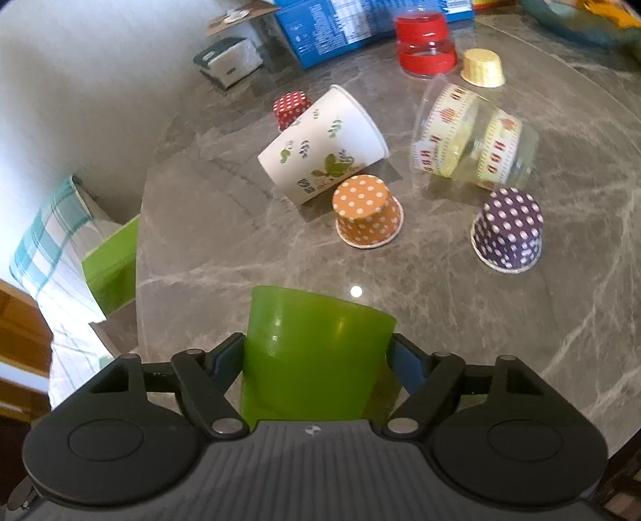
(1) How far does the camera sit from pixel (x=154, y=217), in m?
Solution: 0.325 m
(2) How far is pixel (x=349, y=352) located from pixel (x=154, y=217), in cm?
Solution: 32.0 cm
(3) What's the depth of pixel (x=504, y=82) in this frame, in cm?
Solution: 22.0 cm
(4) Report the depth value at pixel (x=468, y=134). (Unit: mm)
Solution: 145 mm
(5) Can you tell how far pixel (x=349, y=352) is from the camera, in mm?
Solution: 106 mm
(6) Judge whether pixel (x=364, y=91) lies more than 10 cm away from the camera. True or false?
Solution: true
